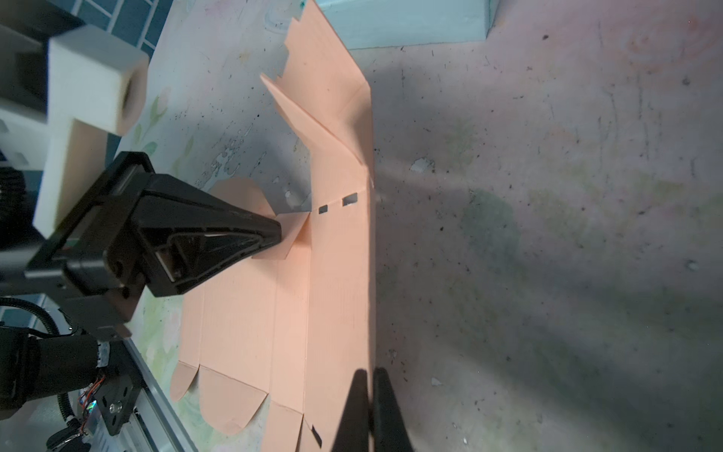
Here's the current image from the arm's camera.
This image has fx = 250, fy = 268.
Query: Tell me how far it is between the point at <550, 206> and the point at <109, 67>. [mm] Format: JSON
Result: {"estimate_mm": 222}
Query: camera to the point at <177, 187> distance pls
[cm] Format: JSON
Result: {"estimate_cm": 16.0}
